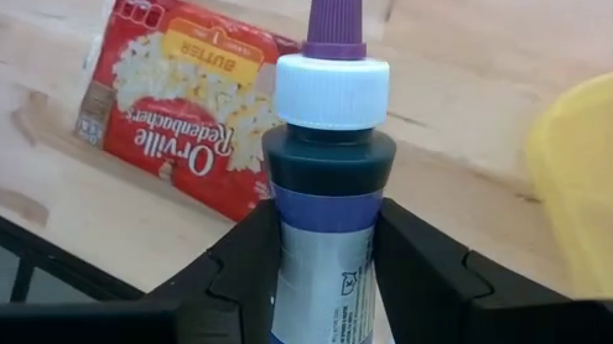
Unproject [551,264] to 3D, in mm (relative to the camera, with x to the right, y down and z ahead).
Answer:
(114, 43, 191)

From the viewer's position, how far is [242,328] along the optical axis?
0.062 metres

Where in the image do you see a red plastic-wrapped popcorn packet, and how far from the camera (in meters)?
(188, 81), 0.219 meters

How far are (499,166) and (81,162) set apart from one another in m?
0.256

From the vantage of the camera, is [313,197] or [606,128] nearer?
[313,197]

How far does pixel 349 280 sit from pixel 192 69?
0.163 metres

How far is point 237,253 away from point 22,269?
0.956ft

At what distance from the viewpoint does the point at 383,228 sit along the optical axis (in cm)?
9.2

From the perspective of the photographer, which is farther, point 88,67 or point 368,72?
point 88,67

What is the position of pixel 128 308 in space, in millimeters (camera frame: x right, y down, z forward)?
(-16, 13, 37)

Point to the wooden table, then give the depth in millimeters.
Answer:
(0, 8), 281 millimeters

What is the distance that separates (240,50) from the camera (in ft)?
0.696

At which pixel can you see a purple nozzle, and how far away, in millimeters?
(336, 20), 87 millimeters

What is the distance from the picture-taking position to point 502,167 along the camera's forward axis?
19.6cm

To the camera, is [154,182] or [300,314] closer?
[300,314]

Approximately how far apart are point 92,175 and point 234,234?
0.730 ft

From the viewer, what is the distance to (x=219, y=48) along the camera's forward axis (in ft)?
0.705

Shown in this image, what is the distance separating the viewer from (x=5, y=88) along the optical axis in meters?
0.284

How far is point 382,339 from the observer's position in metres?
0.217

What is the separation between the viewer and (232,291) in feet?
0.204
